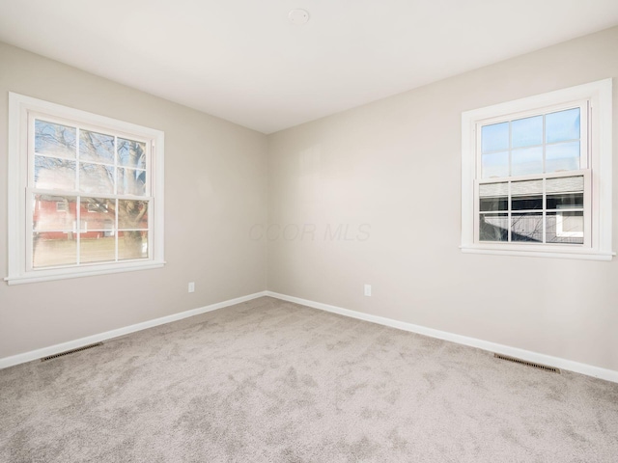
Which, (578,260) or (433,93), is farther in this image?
(433,93)

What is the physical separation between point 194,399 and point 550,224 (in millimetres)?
3150

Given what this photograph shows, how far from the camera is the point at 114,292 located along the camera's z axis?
117 inches

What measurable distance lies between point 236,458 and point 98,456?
70 cm

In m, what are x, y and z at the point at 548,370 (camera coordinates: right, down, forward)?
(1.95, 1.13, 2.31)

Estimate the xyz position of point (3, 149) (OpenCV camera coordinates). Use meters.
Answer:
(-2.52, -0.67, 2.34)

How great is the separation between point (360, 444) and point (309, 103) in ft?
11.0

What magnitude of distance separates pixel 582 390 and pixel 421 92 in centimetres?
292

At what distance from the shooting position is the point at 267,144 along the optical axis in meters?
4.66

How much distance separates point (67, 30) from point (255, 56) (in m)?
1.42

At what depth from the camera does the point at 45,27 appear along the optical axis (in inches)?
84.4

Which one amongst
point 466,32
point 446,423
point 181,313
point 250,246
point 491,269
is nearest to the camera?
point 446,423

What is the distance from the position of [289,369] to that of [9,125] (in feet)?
10.1

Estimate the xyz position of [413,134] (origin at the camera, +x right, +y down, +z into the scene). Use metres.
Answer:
(1.14, -1.06, 3.11)

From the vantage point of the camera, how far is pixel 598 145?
7.25 ft

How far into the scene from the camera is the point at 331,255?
386 centimetres

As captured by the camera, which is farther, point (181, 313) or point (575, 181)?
point (181, 313)

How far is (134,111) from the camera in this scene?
10.2ft

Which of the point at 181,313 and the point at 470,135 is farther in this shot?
the point at 181,313

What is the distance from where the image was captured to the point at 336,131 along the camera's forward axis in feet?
12.3

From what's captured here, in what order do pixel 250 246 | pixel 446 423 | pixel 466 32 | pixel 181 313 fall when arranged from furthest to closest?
pixel 250 246, pixel 181 313, pixel 466 32, pixel 446 423

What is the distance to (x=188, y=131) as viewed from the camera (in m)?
3.58

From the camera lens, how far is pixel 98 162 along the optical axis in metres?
2.92
